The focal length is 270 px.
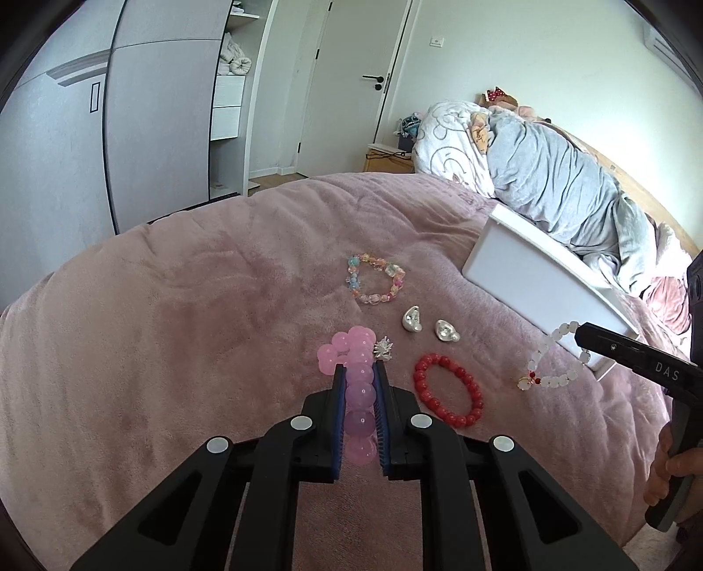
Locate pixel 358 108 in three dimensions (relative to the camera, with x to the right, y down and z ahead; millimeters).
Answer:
(28, -1451, 1627)

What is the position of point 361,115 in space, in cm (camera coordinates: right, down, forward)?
(5.1, -139.2, 164.7)

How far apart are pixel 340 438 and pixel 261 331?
148 millimetres

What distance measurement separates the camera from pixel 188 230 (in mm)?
256

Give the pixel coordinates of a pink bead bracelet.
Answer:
[352, 352]

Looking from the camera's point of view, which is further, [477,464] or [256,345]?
[256,345]

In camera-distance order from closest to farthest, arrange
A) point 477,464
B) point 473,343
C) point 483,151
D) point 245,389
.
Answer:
1. point 477,464
2. point 245,389
3. point 473,343
4. point 483,151

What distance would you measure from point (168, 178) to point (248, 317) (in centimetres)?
135.9

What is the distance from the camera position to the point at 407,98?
141.7cm

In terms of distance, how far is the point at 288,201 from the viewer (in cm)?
35.1

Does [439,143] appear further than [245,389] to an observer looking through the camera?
Yes

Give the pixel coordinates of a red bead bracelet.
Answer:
[448, 391]

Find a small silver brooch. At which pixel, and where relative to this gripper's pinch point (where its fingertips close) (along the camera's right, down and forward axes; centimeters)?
(383, 349), offset (2.5, 0.4, 9.2)

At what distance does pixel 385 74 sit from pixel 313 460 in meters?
2.097

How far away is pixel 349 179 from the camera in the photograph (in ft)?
1.490

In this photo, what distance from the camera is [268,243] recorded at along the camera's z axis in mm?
283

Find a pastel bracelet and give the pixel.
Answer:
[376, 283]

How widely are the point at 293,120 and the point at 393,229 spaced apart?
89.89 inches

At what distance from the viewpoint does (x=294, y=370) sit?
192mm

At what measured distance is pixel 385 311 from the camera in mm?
266

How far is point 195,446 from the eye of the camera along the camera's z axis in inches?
4.87
